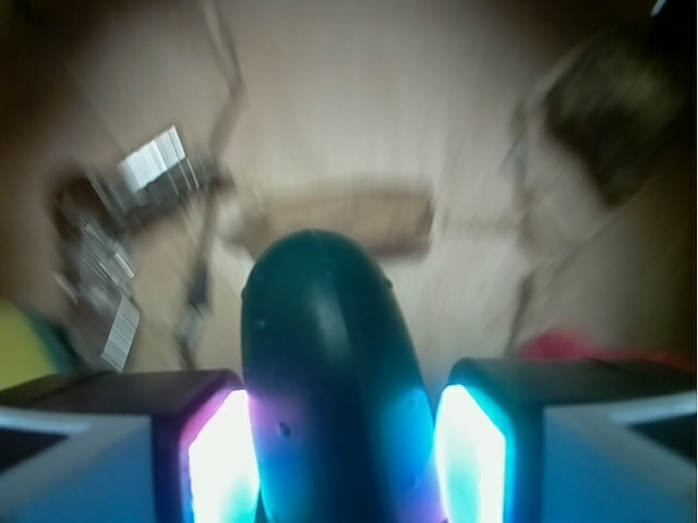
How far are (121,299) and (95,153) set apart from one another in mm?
54

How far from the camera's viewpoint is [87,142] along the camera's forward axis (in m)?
0.125

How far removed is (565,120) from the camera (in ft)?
0.345

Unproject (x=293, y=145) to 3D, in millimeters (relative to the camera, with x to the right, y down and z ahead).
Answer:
(-13, -42, 123)

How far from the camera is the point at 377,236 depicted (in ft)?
0.352

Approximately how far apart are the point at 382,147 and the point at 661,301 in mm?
107

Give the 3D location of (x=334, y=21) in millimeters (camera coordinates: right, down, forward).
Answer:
(1, -88, 124)

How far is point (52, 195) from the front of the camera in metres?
0.125

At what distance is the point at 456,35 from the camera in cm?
12.1

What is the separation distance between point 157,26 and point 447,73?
0.108 meters

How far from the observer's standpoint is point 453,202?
0.119 metres

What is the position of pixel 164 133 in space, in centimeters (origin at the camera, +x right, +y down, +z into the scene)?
(-5.9, -4.7, 12.5)

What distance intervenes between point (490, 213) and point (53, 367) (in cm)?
15.8

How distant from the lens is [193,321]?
0.119 meters

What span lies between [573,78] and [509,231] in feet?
0.158

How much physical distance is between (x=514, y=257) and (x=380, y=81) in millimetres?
75

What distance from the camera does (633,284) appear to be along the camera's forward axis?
111mm

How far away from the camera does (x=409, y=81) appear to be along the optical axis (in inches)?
4.80
